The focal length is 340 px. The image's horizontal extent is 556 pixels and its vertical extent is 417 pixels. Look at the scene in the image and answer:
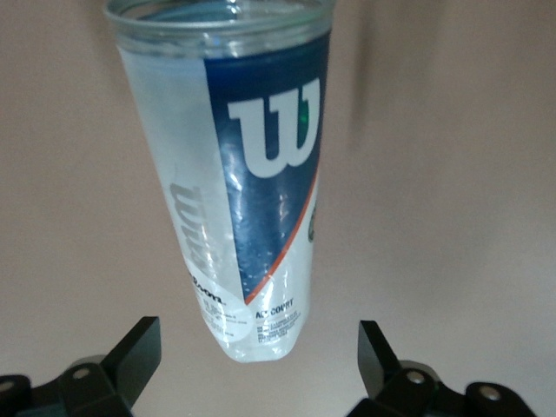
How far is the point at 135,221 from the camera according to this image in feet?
0.739

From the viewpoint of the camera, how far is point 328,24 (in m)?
0.148

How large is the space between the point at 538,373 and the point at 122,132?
0.588 metres

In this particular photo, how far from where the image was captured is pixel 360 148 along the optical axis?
0.198 meters

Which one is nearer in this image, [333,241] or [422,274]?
[333,241]

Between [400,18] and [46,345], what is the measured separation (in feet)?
1.316

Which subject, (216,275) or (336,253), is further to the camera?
(336,253)

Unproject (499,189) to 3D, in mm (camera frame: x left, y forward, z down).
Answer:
(-148, 227, -15)

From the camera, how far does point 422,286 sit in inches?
11.80

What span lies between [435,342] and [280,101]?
14.71 inches

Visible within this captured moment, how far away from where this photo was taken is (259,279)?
0.159 metres

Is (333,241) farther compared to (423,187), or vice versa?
(333,241)

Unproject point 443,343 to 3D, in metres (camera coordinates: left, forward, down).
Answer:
(-0.186, 0.383, 0.150)

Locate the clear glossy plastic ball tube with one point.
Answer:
[248, 187]

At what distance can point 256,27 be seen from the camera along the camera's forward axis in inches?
3.57

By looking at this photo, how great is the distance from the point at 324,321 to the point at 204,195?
0.245m

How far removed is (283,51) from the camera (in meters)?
0.097

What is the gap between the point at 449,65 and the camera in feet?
0.551
